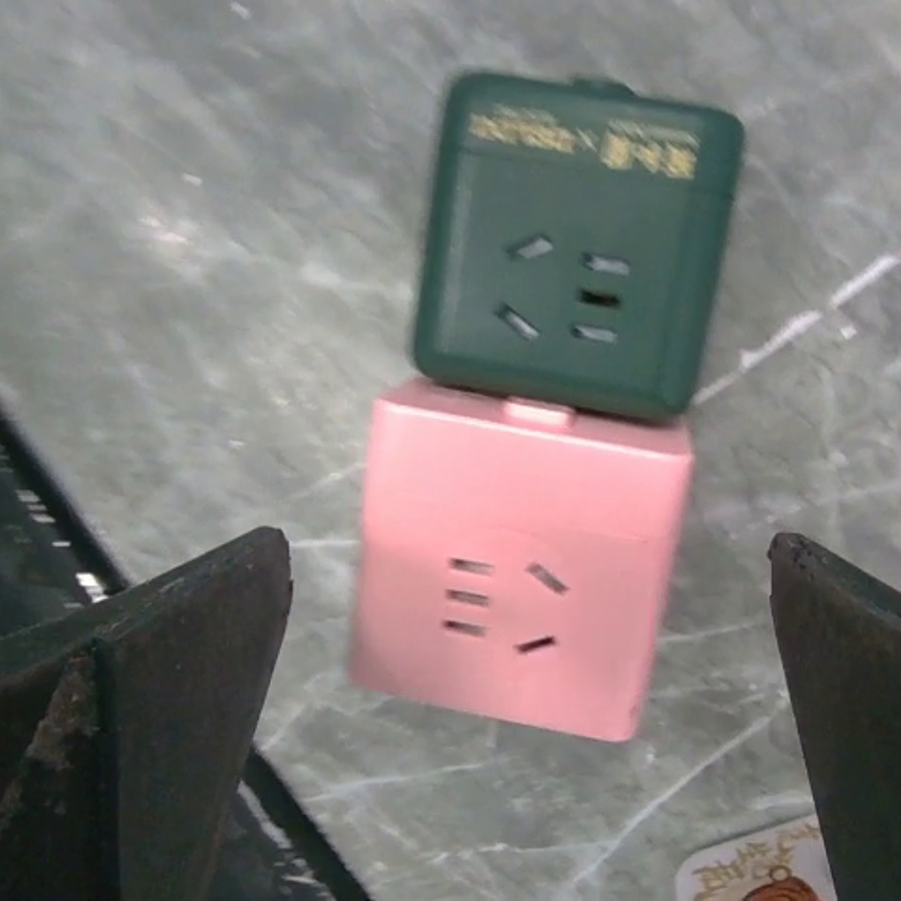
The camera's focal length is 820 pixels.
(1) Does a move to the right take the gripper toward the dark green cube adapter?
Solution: Yes.
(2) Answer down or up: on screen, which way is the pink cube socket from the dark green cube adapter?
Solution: down
